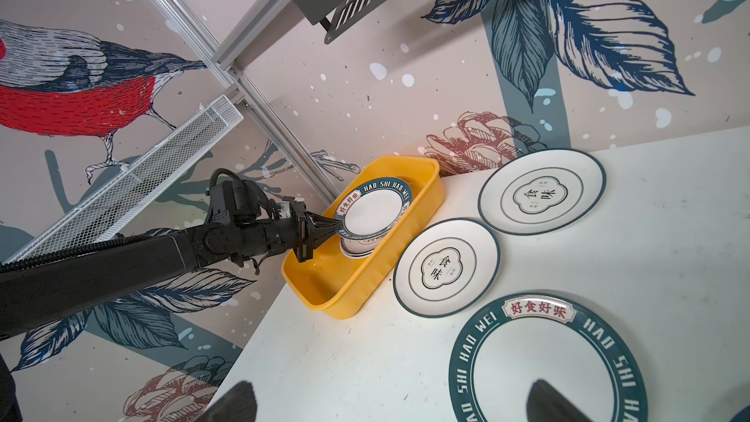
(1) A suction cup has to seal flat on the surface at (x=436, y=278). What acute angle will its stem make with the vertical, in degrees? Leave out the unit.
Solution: 2
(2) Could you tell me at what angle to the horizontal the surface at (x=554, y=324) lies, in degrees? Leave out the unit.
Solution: 15
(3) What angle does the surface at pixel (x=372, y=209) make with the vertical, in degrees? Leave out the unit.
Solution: 82
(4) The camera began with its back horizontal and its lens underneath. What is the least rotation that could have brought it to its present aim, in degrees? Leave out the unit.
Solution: 60
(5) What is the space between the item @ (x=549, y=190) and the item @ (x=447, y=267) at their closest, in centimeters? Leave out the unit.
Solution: 1.3
